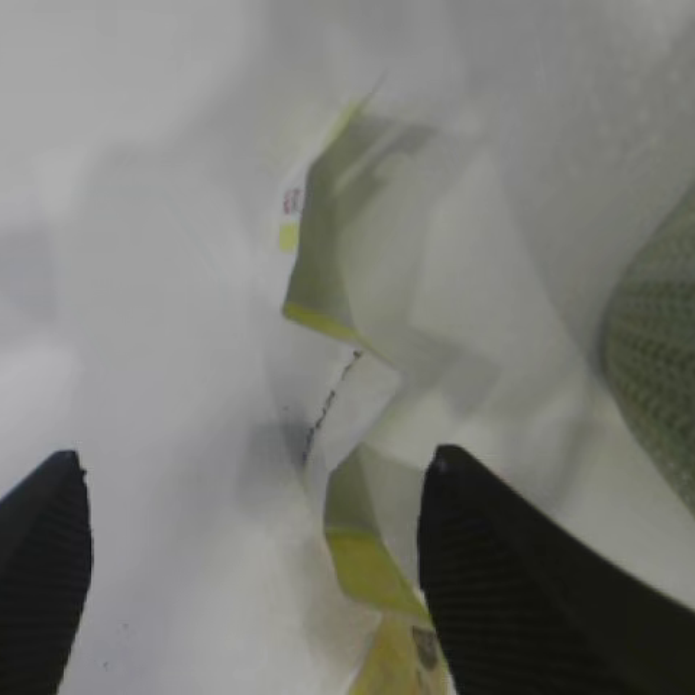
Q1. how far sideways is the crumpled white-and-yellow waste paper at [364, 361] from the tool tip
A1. Estimate: 2.6 centimetres right.

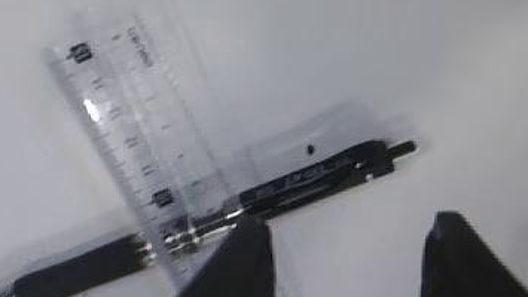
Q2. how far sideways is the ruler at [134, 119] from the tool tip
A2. Estimate: 6.0 centimetres left.

